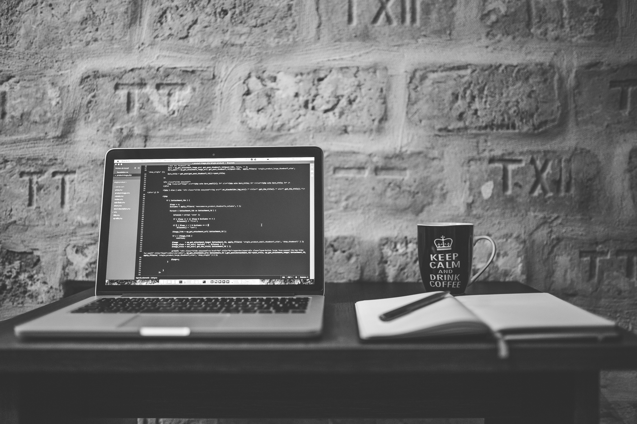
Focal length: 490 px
Q1. Depth reading at the rough stone brick at (485, 98)? No need to be exact.
A1. Around 73 cm

Q2. If I'm looking through this camera, how far away is the laptop at (203, 248)? No need to be exact.
A2. Around 64 cm

Q3. need distance the coffee mug at (448, 255) to the spot at pixel (191, 283)
No need to be exact.
A3. Around 33 cm

Q4. How far away from the viewer does the laptop keyboard sit? No need to be exact.
A4. Around 55 cm

Q5. The open notebook is how far from the camera? No need to be exact.
A5. Around 48 cm

Q6. How far back from the lens is the coffee mug at (448, 255)? No need to be exact.
A6. Around 62 cm

Q7. Can you tell how far the spot at pixel (273, 211) is from the camera? No need to be exact.
A7. Around 65 cm

